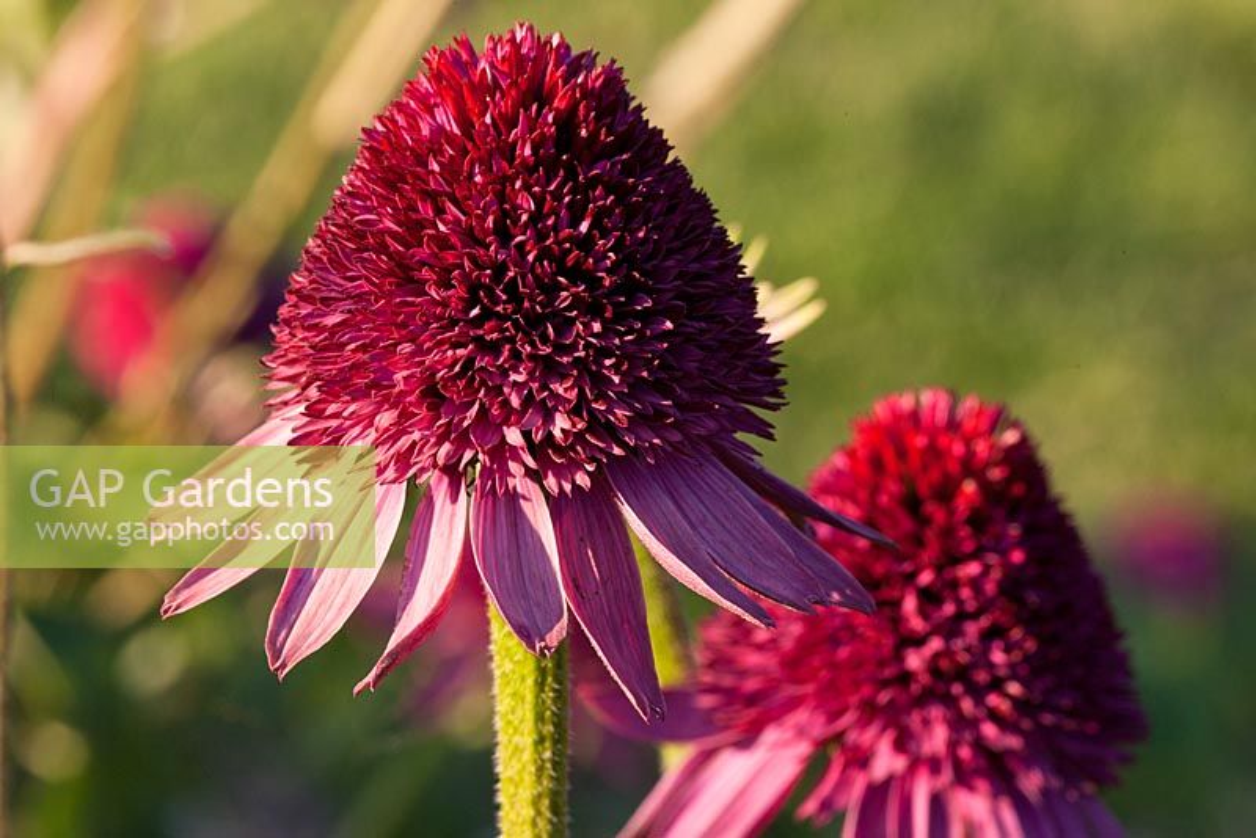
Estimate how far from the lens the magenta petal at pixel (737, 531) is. Around 9.8 inches
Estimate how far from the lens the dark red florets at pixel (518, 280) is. Around 9.8 inches
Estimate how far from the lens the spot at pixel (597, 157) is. Around 10.0 inches
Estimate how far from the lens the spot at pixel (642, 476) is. Around 9.9 inches
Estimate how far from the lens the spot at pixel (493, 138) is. Around 9.9 inches
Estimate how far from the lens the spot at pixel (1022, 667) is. Around 11.5 inches
